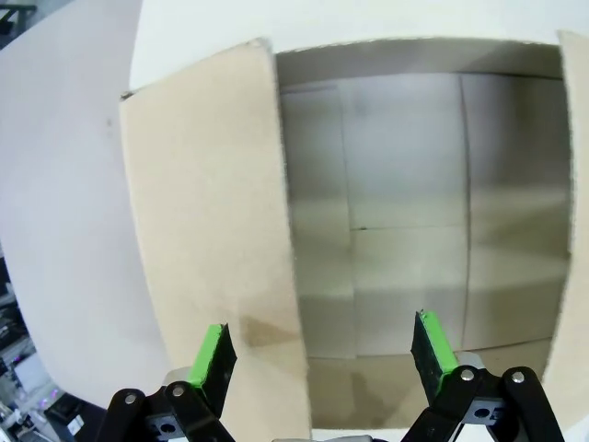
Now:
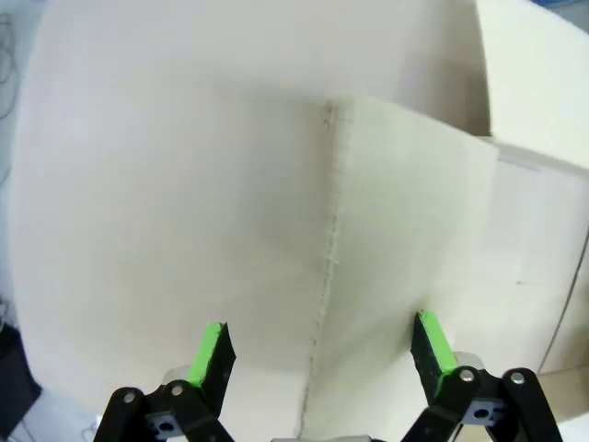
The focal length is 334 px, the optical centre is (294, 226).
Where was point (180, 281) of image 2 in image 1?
[82, 279]
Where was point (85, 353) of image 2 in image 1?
[62, 351]
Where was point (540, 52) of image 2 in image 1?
out of view
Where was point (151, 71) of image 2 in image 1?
[33, 145]
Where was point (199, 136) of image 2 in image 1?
[60, 176]
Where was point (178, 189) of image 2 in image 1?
[61, 215]
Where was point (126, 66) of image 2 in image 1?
[23, 147]
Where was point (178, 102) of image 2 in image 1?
[47, 159]
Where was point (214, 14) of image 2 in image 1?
[48, 93]
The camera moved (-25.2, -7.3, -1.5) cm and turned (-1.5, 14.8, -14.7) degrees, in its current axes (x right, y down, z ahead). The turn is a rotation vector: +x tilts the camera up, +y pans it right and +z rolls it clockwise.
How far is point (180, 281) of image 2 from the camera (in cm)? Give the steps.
Match in image 1: (82, 279)
Lens distortion: too large to triangulate
Depth by eye ≈ 29.4 cm
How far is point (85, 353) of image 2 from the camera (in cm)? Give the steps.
Match in image 1: (62, 351)
Lens distortion: too large to triangulate
Depth by eye ≈ 32.1 cm
